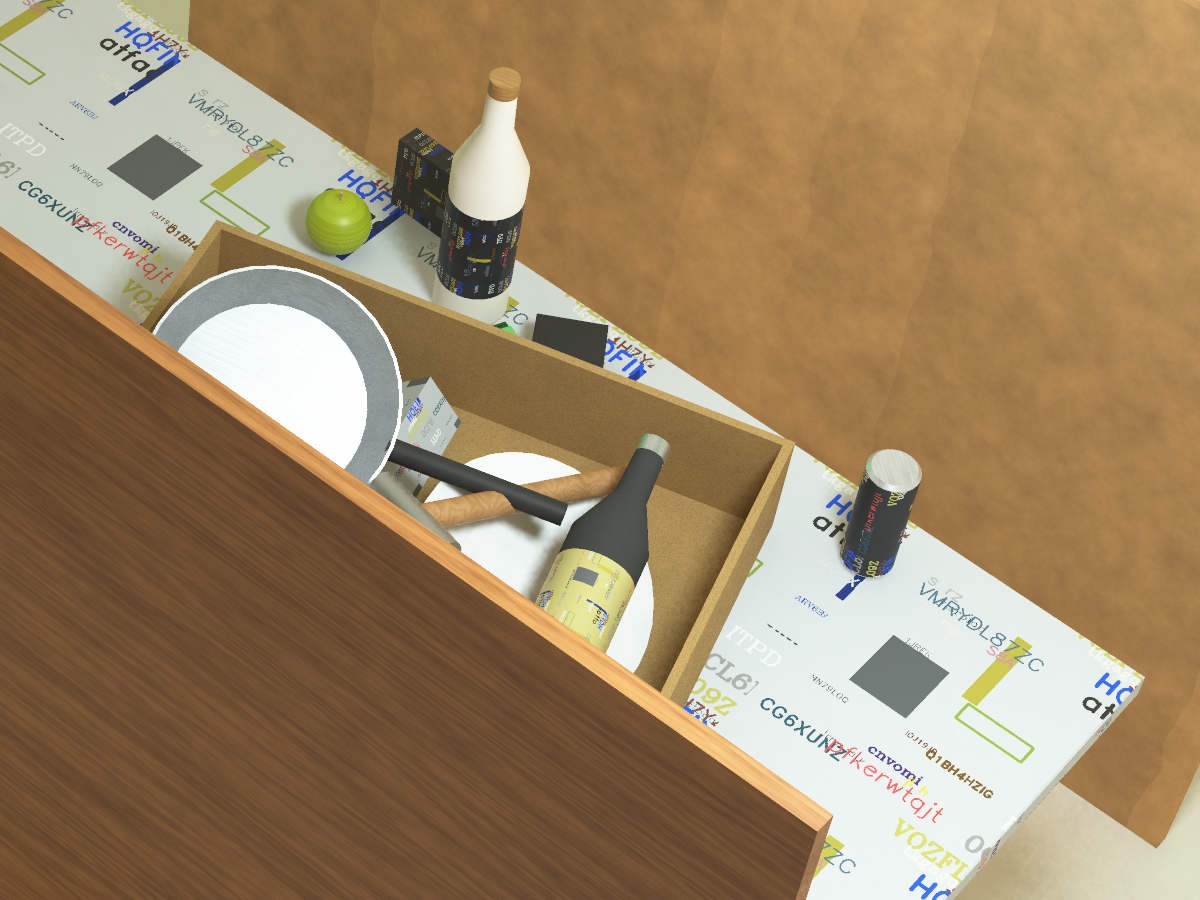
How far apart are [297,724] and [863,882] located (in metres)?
0.553

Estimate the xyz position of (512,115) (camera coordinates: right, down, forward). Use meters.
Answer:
(-0.083, -0.317, 3.145)

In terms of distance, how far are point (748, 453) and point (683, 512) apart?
0.102m

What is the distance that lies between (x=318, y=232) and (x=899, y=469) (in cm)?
65.2

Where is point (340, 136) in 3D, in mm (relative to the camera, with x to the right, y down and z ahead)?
(-313, -378, 4001)

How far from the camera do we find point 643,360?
332.2 cm

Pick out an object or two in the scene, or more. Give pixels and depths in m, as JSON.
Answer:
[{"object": "box", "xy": [422, 179], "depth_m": 3.363}]

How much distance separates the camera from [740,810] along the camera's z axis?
7.815 ft

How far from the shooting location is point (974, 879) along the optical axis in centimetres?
370.5

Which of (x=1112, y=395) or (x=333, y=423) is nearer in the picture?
(x=333, y=423)

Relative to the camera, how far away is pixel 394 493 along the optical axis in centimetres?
295.4

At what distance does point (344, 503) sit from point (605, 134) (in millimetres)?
1284

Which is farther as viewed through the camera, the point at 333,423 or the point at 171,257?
the point at 171,257

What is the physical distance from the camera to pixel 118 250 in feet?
10.896

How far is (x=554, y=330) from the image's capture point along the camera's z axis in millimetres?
3279

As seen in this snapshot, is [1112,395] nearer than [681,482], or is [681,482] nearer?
[681,482]

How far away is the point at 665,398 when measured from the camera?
312.5cm

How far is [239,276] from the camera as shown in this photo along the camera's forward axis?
118.29 inches
